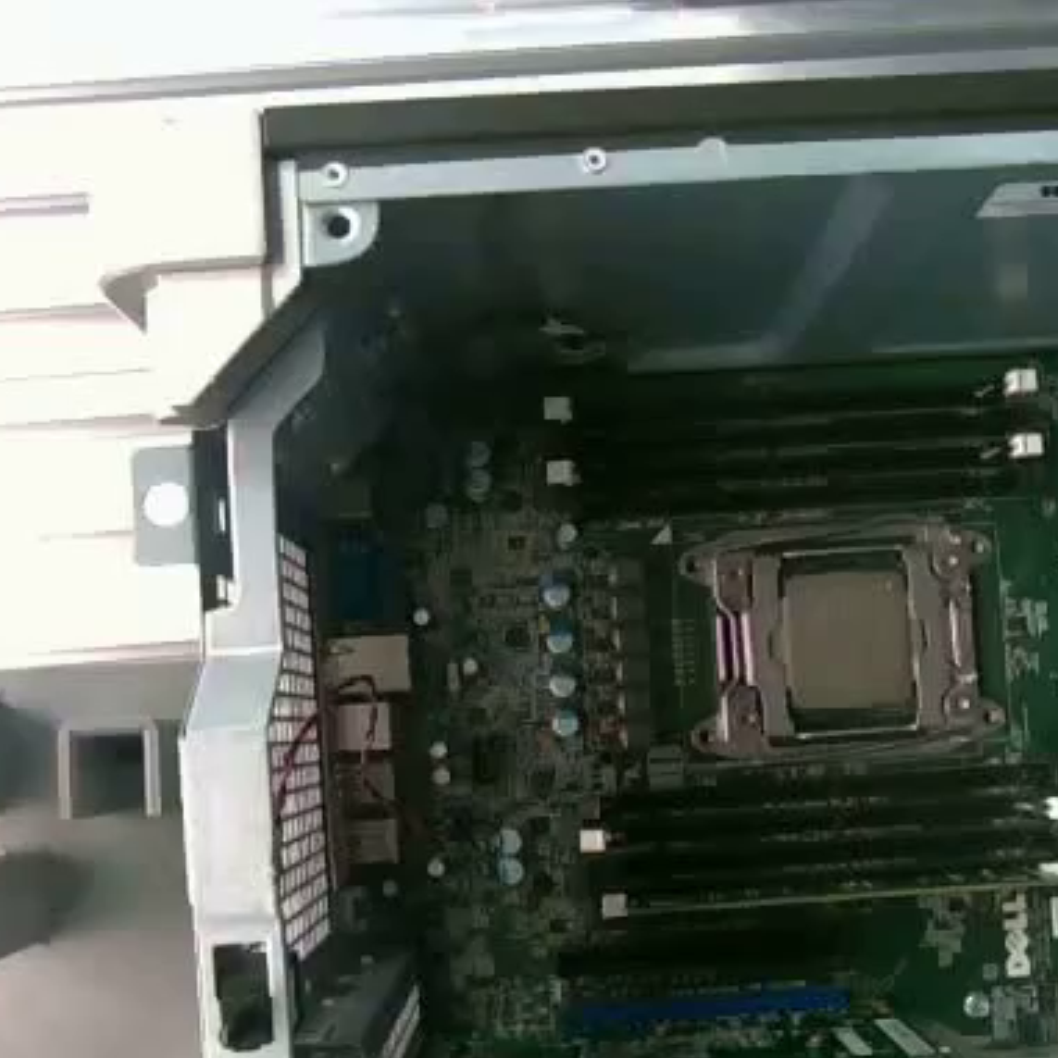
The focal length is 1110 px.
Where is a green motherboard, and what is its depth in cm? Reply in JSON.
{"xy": [870, 928], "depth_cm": 35.7}
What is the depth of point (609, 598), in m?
0.357
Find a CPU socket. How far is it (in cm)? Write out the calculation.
Pixel: (845, 623)
Opposite edges: (718, 649), (973, 628)
Apparent size = √((973 − 718)² + (649 − 628)²) = 256 px
True size ≈ 8.3 cm
Distance = focal length × true size / apparent size = 1110 × 8.3 / 256 = 36.0 cm
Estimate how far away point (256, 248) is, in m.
0.208
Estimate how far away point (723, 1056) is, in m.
0.307
